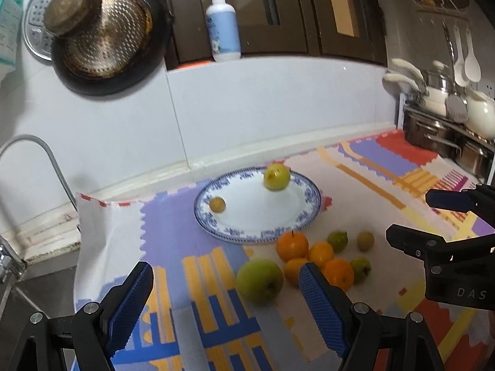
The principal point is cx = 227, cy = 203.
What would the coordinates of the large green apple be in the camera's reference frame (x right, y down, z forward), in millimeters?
(32, 73, 198)

